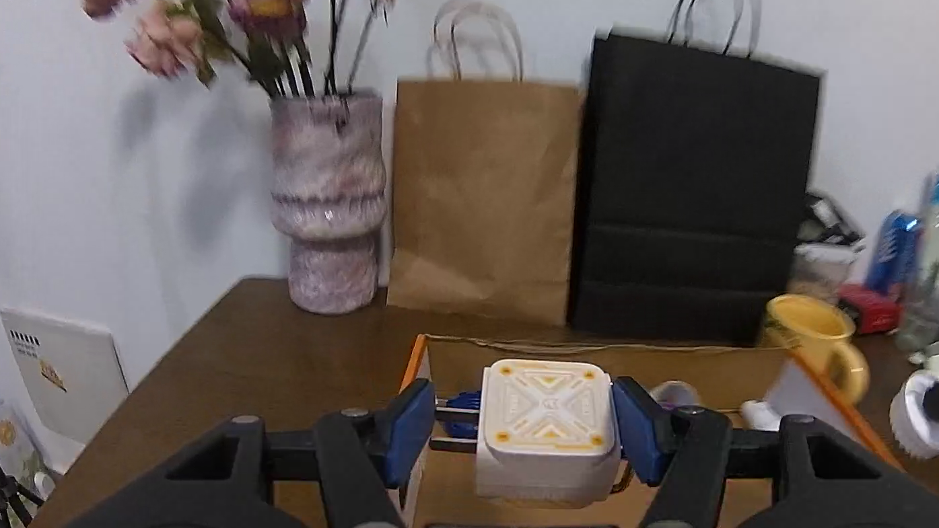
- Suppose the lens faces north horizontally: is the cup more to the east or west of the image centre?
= east
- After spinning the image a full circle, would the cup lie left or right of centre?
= right
